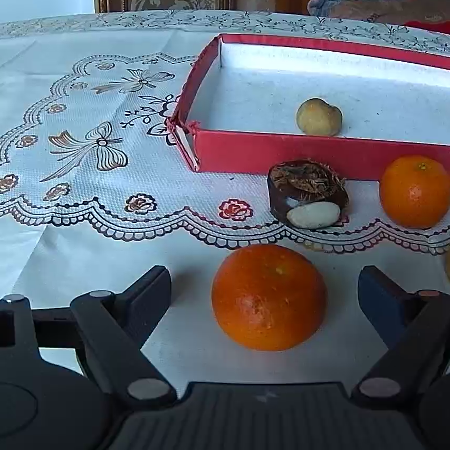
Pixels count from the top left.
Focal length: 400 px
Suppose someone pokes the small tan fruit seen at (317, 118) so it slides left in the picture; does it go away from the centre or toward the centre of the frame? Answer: Toward the centre.
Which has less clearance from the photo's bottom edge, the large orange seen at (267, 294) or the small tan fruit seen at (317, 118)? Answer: The large orange.
